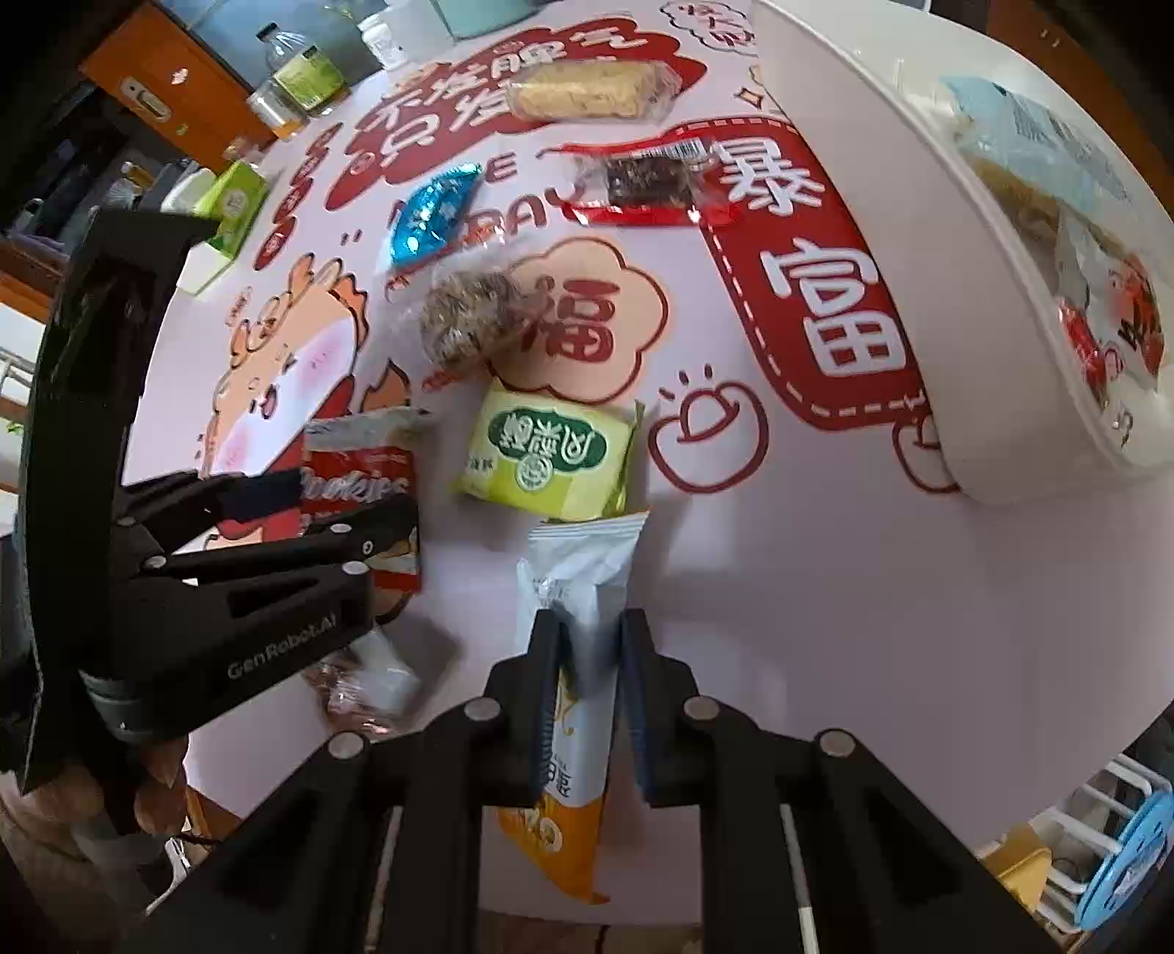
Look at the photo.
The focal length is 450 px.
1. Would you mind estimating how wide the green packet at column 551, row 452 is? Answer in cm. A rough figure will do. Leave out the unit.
4
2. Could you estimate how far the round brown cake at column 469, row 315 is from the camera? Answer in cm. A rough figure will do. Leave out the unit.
15
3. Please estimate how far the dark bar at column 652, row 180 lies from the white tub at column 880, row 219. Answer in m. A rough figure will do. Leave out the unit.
0.11
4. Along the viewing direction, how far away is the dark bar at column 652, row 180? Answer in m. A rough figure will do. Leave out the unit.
0.16
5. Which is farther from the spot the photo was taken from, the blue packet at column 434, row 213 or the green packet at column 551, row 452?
blue packet
